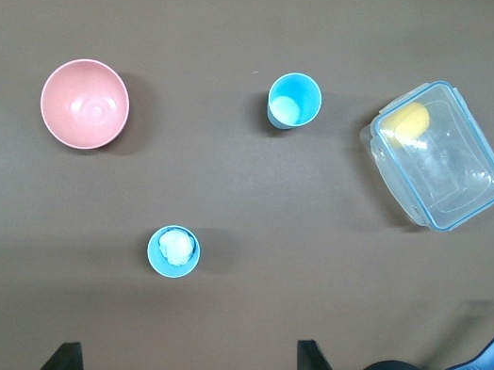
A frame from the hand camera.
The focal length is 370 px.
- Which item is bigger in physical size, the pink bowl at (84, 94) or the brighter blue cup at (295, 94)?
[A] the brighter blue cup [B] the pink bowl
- [B] the pink bowl
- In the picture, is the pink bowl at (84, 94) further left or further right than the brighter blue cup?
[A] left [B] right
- [A] left
